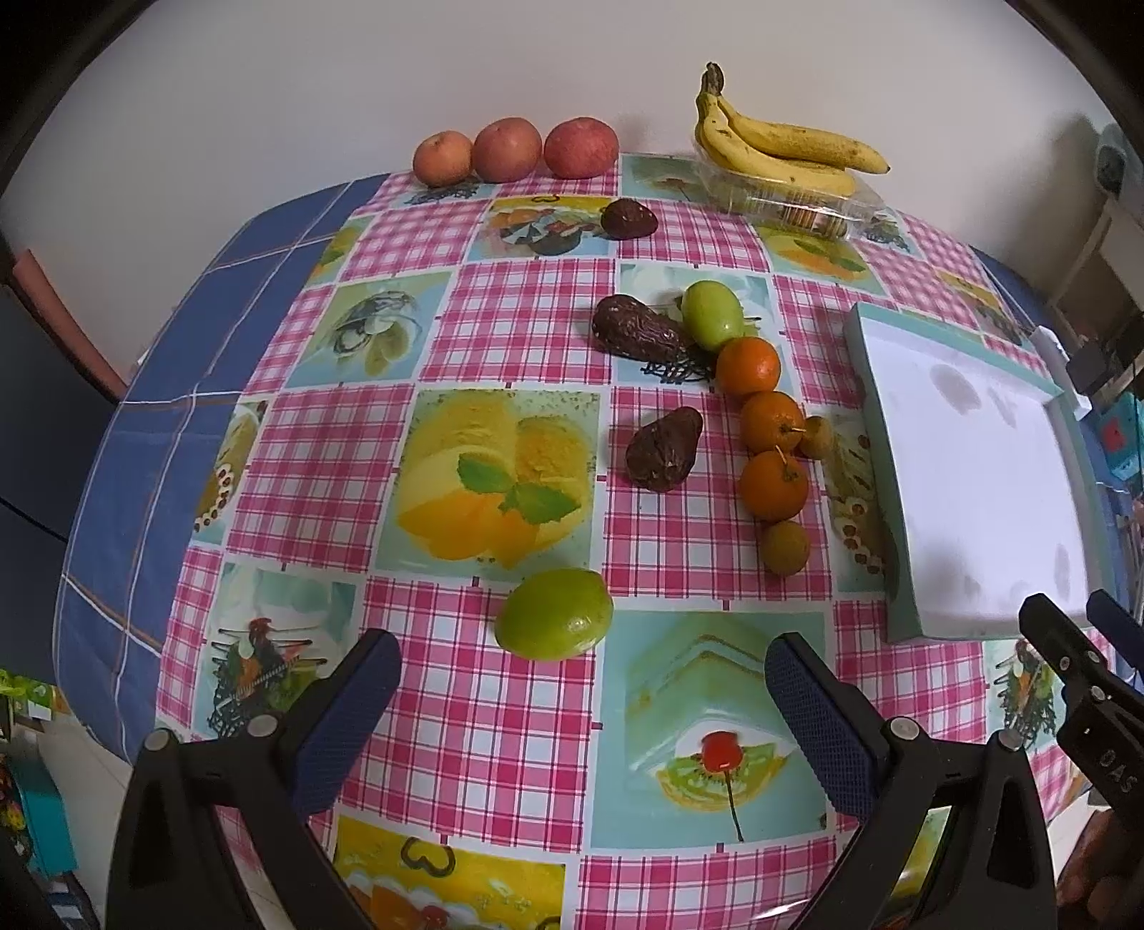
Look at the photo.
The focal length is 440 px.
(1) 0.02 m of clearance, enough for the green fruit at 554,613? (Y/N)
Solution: N
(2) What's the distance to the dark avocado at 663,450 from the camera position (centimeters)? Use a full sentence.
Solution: The estimated depth of the dark avocado at 663,450 from the camera is 20 cm.
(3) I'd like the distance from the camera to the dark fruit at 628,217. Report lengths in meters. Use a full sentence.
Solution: The range from the camera to the dark fruit at 628,217 is 0.28 m.
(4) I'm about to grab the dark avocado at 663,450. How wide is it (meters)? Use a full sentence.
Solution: In reality, the dark avocado at 663,450 is 0.03 m wide.
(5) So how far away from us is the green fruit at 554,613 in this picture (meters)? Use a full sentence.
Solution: The camera is separated from the green fruit at 554,613 by 0.17 m.
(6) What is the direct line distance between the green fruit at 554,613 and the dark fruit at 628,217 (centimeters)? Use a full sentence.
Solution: From the green fruit at 554,613 to the dark fruit at 628,217 it is 29 cm.
